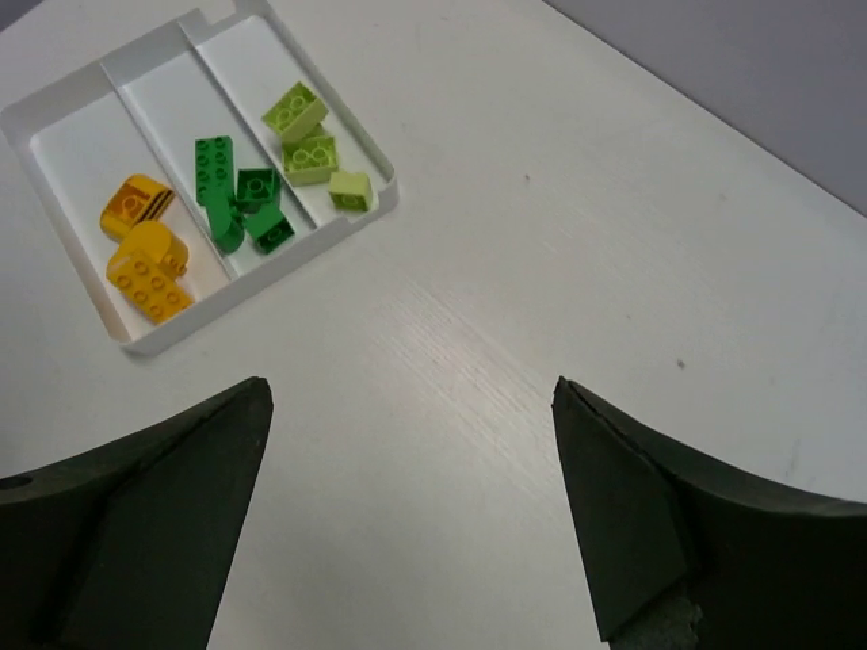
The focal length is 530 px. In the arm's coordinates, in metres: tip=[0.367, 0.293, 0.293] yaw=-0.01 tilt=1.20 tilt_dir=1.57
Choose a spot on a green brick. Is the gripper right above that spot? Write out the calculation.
Green brick: pixel (300, 109)
Spot straight below the gripper: (431, 464)
Error right in the image ≈ -0.115 m
Error up in the image ≈ 0.286 m
Image right, in the arm's axes = (cos(yaw), sin(yaw)) = (cos(-0.01), sin(-0.01)) = (1.000, -0.010)
Image up, in the arm's axes = (-sin(yaw), cos(yaw)) = (0.010, 1.000)
Move = error right × image right + error up × image up = -0.115 × (1.000, -0.010) + 0.286 × (0.010, 1.000) = (-0.112, 0.287) m
Target = tip + move = (0.367, 0.293) + (-0.112, 0.287) = (0.255, 0.580) m
Length of the move = √((-0.112)² + 0.287²) = 0.308 m
Lined up (within 0.02 m)? 0.308 ≥ 0.02, so no
